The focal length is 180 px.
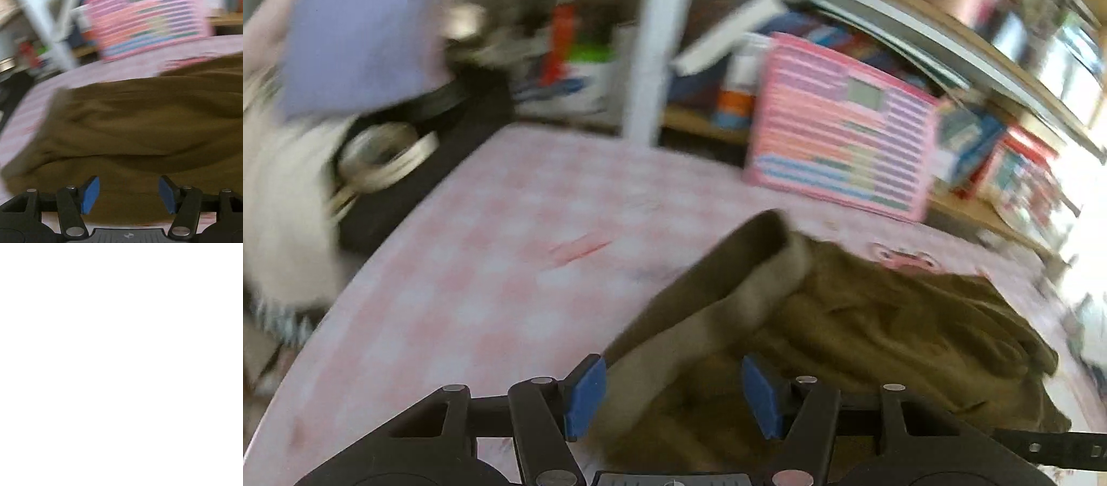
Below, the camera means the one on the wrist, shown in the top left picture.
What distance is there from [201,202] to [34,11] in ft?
1.994

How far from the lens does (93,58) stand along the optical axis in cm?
58.1

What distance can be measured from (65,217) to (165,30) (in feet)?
1.630

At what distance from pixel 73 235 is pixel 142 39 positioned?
0.495 metres

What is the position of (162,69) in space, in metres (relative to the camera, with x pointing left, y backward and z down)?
(-0.090, -0.380, -0.116)

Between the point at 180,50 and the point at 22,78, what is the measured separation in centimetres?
56.7

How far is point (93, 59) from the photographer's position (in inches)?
22.67

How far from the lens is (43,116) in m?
0.436

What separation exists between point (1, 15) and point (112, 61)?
0.434 meters

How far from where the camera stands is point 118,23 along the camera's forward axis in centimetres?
45.5

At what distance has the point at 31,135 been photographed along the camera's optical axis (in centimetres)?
39.7

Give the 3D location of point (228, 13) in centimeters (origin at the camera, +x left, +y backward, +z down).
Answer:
(-33.7, -43.1, -36.0)

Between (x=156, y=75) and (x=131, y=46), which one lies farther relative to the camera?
(x=131, y=46)

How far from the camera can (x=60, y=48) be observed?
0.533 metres

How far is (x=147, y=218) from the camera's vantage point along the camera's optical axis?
0.154 m

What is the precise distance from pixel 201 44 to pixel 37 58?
1.863 feet

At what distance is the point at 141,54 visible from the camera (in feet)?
1.542

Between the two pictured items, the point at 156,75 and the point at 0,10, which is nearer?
the point at 156,75

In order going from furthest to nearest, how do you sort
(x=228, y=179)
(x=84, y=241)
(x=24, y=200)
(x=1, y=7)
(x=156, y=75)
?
(x=1, y=7), (x=156, y=75), (x=228, y=179), (x=24, y=200), (x=84, y=241)

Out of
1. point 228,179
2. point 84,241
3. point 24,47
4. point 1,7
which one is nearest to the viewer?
point 84,241

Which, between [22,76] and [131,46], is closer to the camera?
[131,46]

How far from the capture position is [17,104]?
569mm

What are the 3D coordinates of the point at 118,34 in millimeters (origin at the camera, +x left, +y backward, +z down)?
(10, -468, -247)
